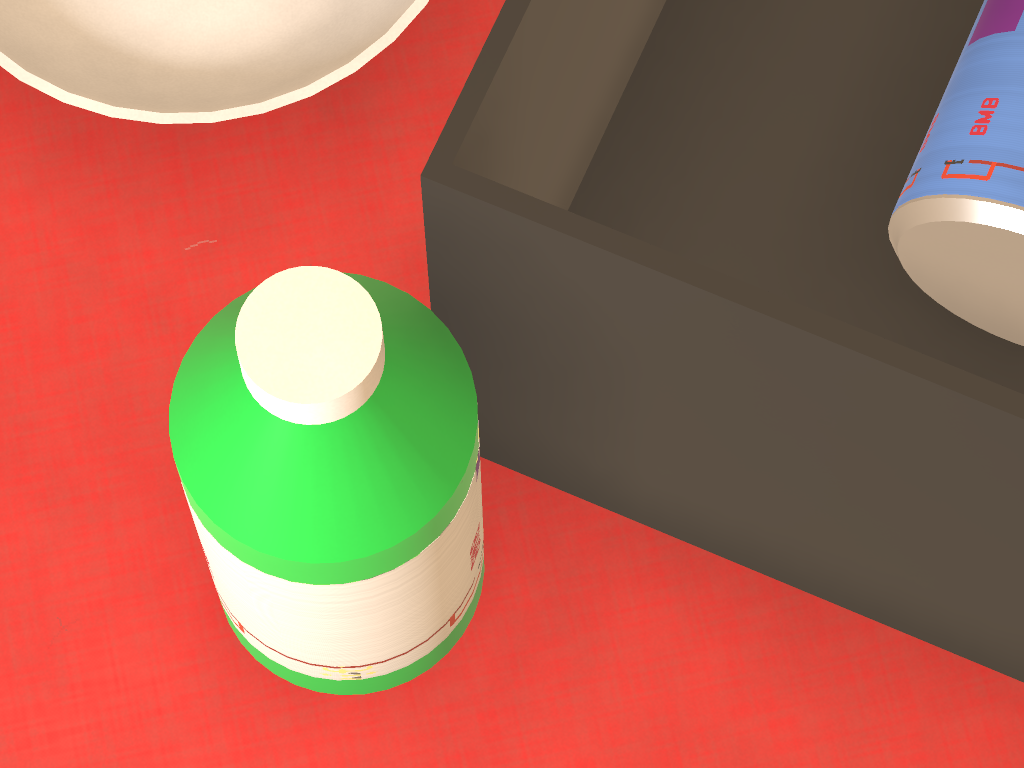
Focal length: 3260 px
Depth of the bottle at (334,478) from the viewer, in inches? 26.9
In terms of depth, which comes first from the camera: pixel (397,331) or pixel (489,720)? pixel (397,331)
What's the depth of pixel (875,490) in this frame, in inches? 28.5
